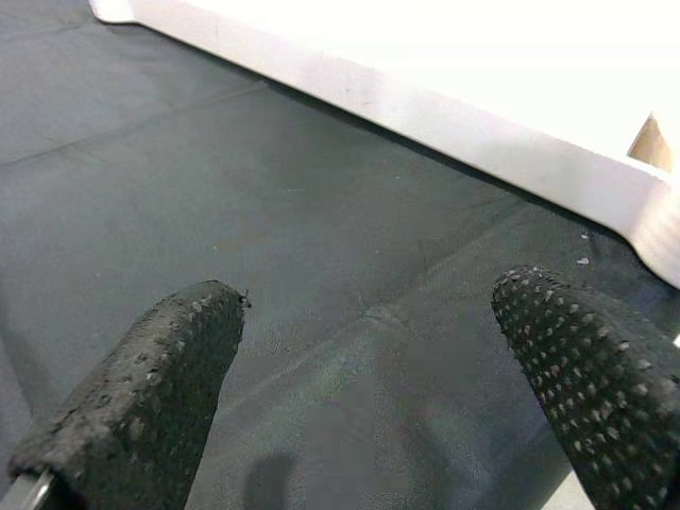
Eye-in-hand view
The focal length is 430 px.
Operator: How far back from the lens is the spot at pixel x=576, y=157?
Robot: Roughly 21.0 centimetres from the viewpoint.
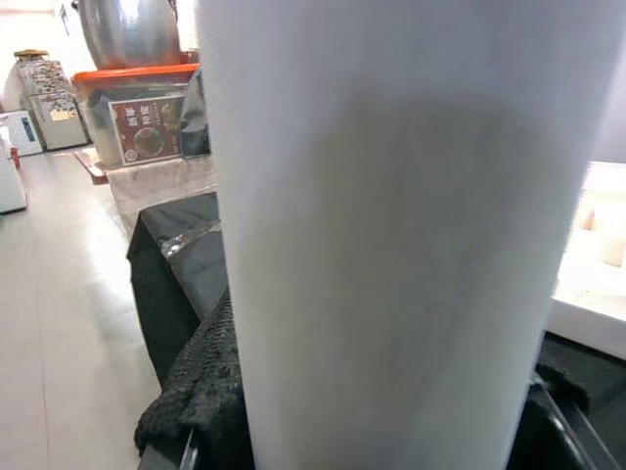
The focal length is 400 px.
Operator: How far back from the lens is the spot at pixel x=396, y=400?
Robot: Roughly 6.2 centimetres from the viewpoint.
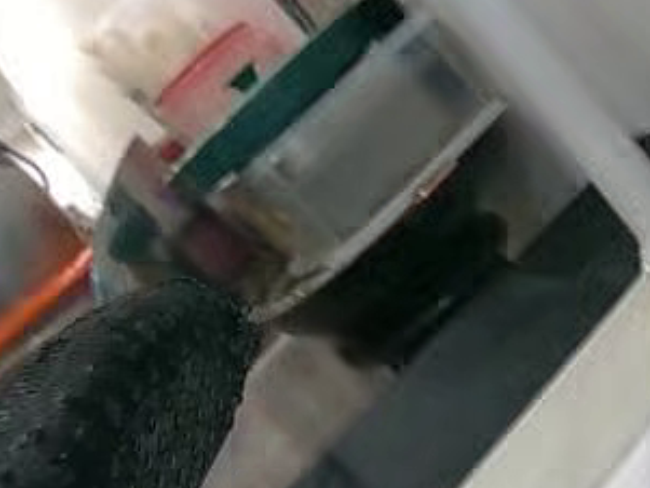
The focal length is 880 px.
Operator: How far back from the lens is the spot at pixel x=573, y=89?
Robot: Roughly 52.3 centimetres from the viewpoint.
